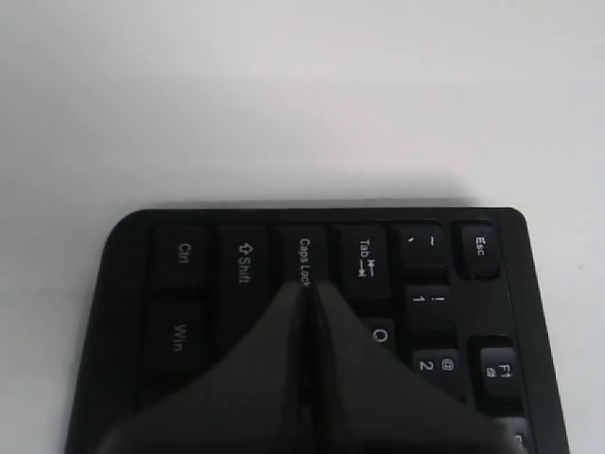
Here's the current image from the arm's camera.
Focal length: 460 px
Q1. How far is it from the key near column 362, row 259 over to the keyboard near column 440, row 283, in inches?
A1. Estimated: 1 inch.

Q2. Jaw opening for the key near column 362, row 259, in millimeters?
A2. 15 millimeters, roughly.

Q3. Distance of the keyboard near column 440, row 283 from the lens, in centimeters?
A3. Approximately 15 centimeters.

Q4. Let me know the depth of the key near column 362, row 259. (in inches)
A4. 6 inches.

